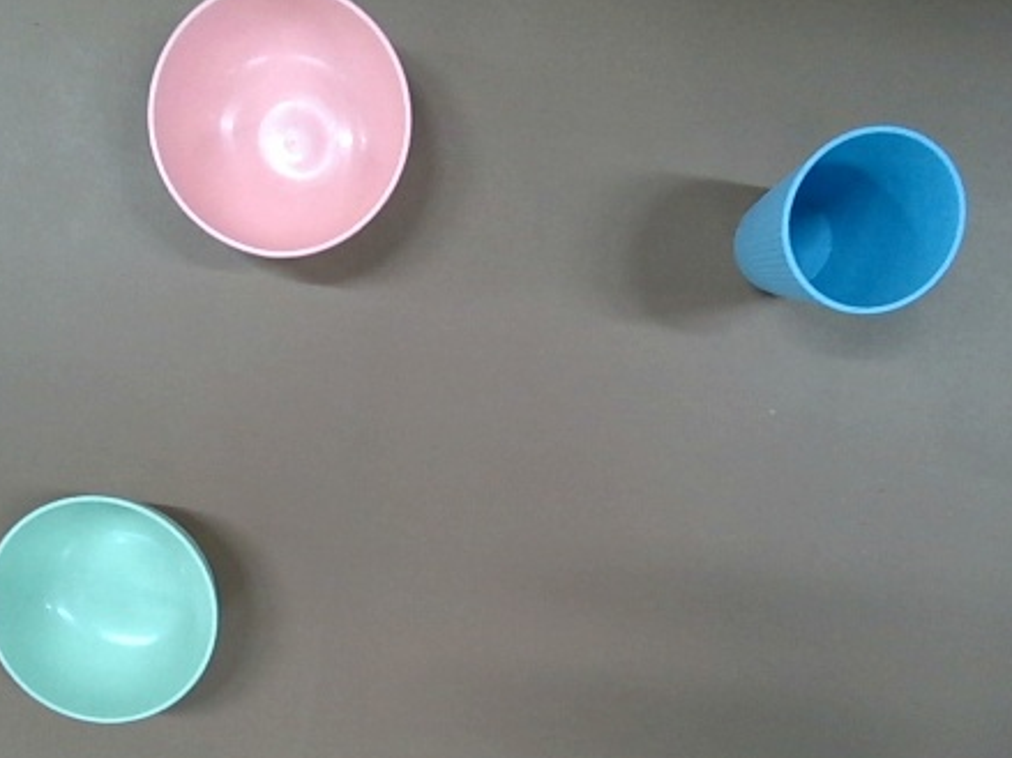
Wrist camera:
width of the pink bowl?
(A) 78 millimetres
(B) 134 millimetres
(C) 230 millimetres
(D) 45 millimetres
B
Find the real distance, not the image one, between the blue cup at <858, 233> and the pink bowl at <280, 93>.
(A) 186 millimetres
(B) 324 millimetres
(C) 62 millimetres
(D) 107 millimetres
B
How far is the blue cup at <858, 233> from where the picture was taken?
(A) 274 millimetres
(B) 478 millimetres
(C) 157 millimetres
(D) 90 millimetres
B
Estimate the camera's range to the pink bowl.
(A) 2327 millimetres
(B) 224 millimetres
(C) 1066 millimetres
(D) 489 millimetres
D
